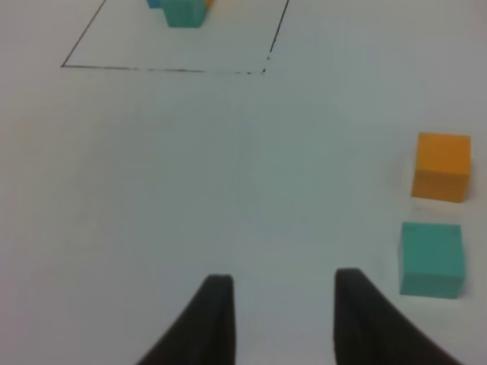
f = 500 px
<question>Give the along-axis distance from the fingertip plane to the orange cube.
1) 16.9 cm 2) 25.7 cm 3) 11.1 cm</question>
<answer>2)</answer>
<question>Test item: indicate whether the orange cube is located left or right of the gripper.
1) right 2) left</question>
<answer>1)</answer>
